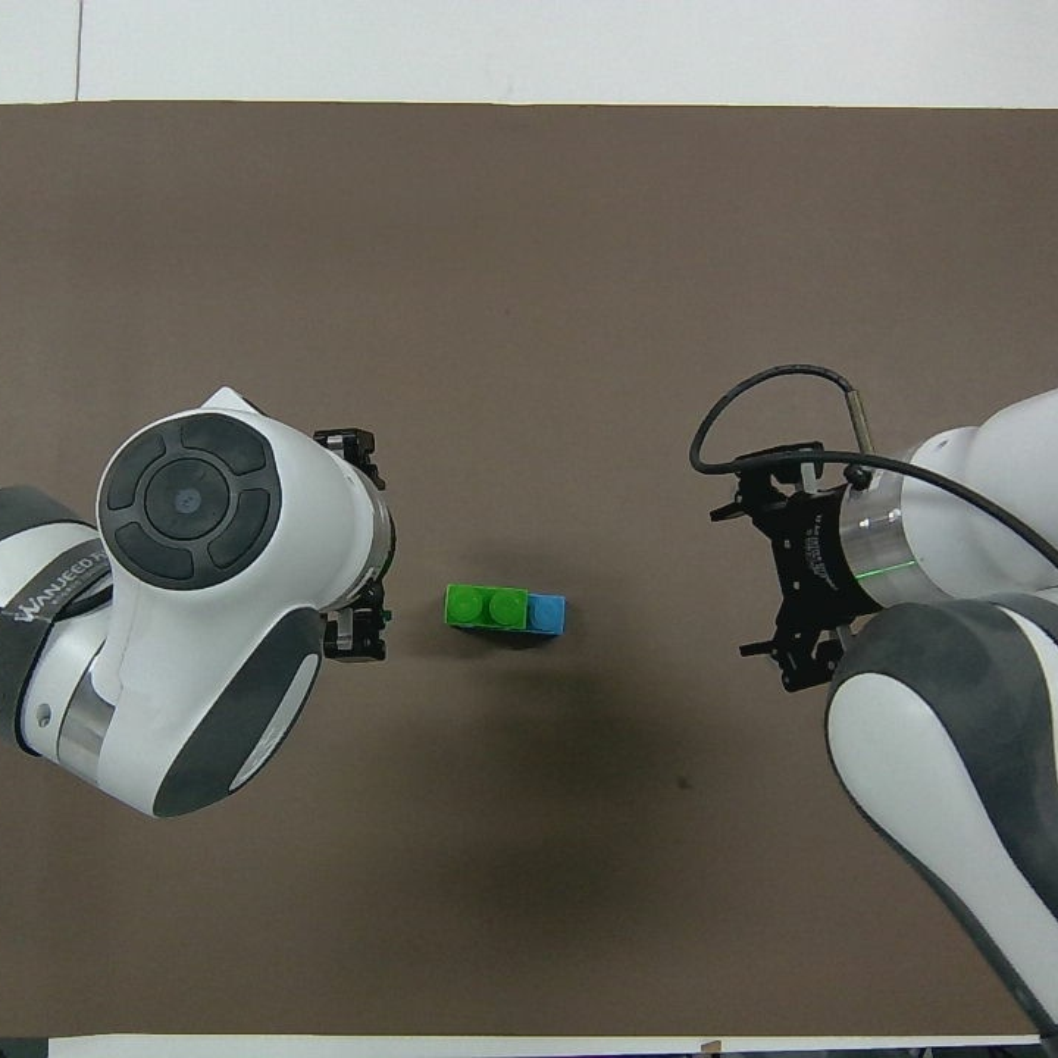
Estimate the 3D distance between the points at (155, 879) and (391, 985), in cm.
21.2
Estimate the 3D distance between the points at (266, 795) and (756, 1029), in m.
0.441
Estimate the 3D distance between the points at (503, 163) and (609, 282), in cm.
14.4
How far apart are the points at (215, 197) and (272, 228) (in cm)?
5.7
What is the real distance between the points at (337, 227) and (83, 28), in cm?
30.0
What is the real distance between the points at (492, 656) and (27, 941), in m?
0.440
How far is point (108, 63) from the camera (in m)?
0.908
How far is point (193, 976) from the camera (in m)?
0.816
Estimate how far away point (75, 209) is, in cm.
88.7
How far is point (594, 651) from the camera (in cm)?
84.8
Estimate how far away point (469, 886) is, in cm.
82.6
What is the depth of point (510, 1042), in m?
0.812
